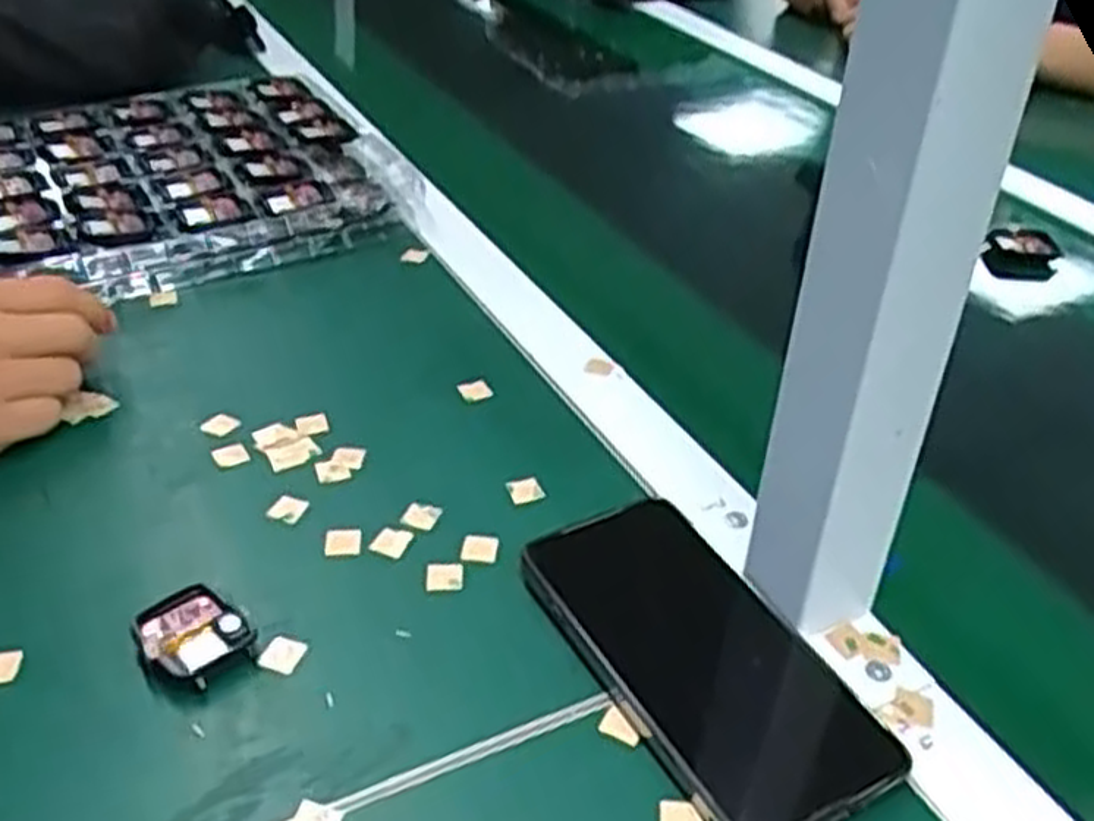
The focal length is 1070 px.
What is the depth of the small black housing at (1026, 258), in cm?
74.9
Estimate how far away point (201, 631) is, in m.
0.421
